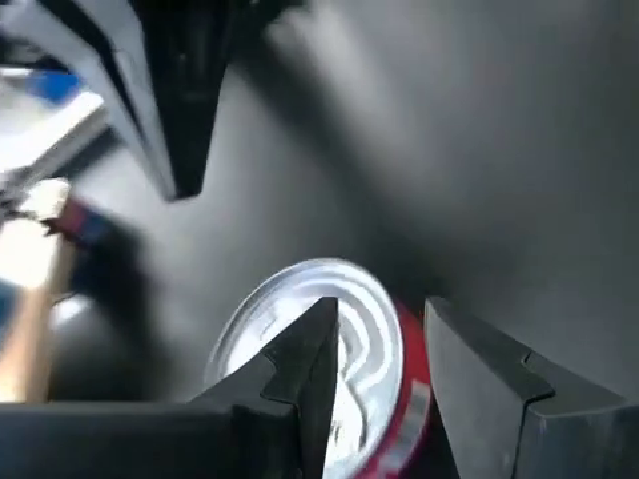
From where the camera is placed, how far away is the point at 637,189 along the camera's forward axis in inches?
5.92

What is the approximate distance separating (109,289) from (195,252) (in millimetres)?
87

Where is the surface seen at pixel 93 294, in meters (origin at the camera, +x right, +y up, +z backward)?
(-0.171, -0.042, -0.338)

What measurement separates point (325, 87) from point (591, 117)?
0.576 ft

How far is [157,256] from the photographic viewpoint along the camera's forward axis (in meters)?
0.314

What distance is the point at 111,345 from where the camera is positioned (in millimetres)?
291

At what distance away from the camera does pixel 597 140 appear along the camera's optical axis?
0.552 feet

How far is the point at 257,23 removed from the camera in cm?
42.1

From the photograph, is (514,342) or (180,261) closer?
(514,342)

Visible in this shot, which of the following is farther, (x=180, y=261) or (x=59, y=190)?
(x=59, y=190)

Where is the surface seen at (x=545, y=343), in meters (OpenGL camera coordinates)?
(0.078, -0.036, -0.143)

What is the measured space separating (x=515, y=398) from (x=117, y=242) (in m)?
0.354

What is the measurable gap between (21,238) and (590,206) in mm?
388

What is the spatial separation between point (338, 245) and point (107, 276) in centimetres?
21.2

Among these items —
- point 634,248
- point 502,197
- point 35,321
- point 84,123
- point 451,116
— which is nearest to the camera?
point 634,248

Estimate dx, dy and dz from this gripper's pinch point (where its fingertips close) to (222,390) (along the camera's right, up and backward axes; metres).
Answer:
(-0.031, -0.002, 0.046)

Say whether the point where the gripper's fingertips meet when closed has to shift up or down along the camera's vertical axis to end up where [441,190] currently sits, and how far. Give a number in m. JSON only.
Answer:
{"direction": "up", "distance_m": 0.043}

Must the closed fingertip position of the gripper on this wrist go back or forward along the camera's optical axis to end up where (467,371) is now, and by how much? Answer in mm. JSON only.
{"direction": "back", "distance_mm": 32}

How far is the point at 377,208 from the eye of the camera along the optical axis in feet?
0.715

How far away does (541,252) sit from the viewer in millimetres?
160

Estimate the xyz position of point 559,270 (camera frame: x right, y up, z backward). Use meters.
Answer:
(0.088, -0.011, -0.152)

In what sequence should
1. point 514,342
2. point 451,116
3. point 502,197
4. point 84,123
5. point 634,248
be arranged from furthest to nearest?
point 84,123, point 451,116, point 502,197, point 634,248, point 514,342

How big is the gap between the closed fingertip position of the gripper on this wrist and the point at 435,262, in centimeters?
8.3

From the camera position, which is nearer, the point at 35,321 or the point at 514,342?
the point at 514,342

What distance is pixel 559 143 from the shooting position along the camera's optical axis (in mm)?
177

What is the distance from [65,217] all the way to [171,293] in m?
0.129

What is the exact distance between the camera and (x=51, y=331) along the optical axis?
0.274m
